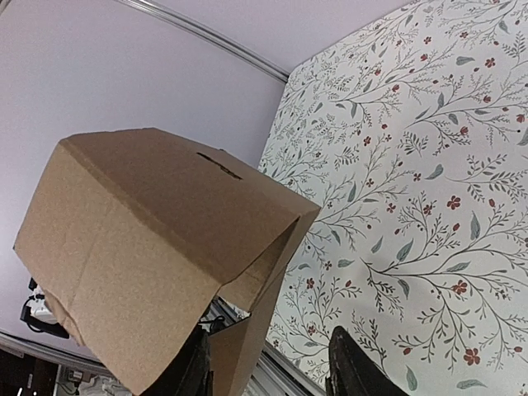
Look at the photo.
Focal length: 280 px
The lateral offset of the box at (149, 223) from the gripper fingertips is 38 mm to the left.
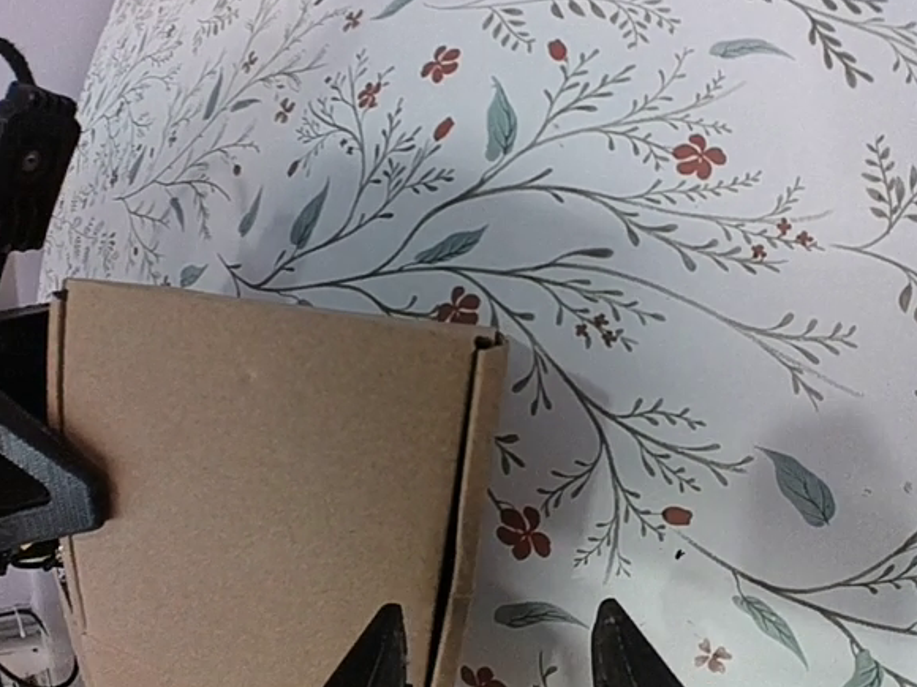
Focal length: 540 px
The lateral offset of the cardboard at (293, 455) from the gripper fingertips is 41 mm to the left.
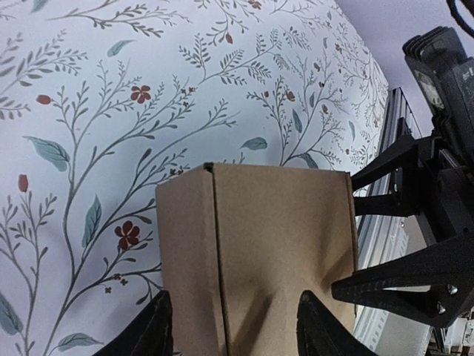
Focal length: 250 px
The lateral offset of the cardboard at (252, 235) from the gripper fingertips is 7 mm to the right.
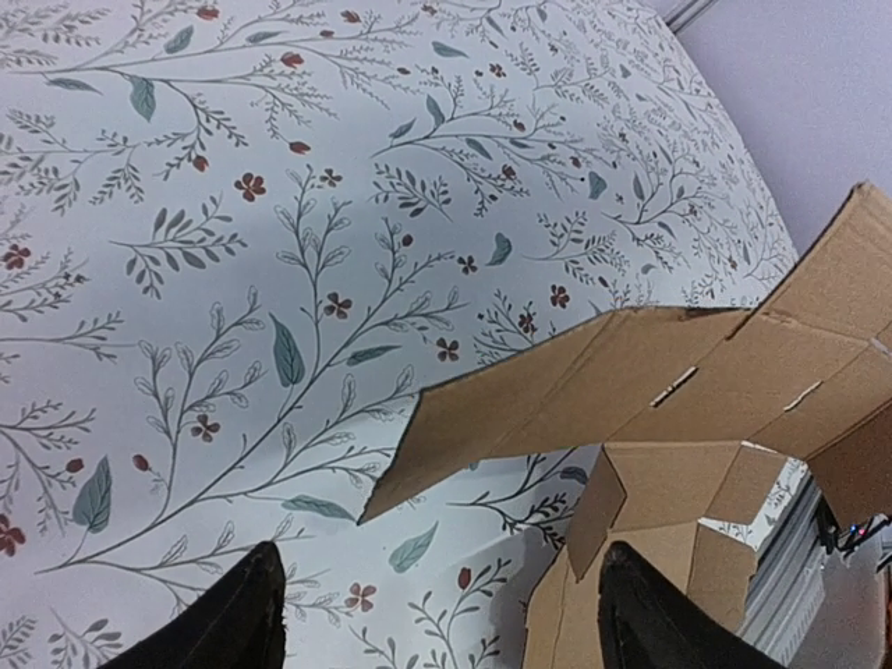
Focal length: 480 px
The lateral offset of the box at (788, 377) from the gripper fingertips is 153 mm to the right.
